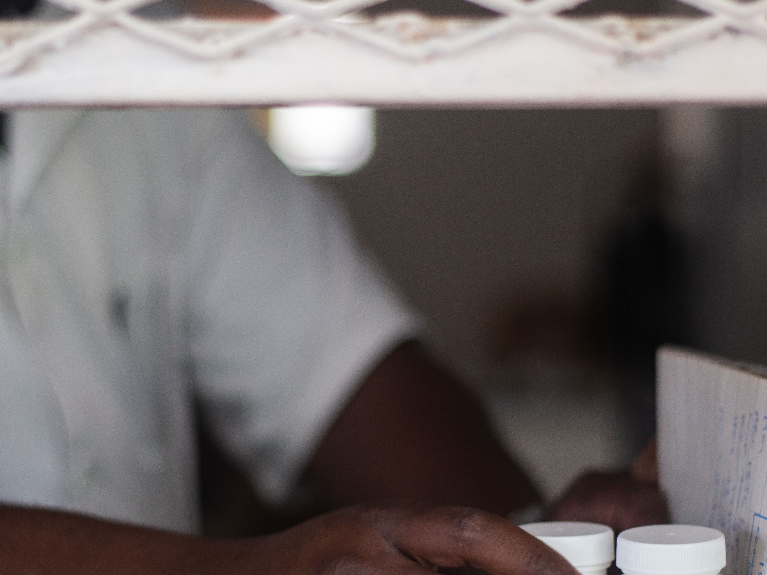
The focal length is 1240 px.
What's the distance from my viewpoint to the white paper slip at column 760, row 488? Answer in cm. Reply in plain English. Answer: The z-distance from the camera to the white paper slip at column 760, row 488 is 53.9 centimeters.
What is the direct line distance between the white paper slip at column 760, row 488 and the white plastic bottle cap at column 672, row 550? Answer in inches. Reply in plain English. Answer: The actual distance between the white paper slip at column 760, row 488 and the white plastic bottle cap at column 672, row 550 is close to 2.7 inches.
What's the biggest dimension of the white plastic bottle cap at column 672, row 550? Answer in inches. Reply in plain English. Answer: A ruler laid along the white plastic bottle cap at column 672, row 550 would read about 1.7 inches.
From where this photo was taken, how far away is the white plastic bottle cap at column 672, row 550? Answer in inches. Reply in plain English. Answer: Seen from the camera, the white plastic bottle cap at column 672, row 550 lies at a depth of 19.6 inches.
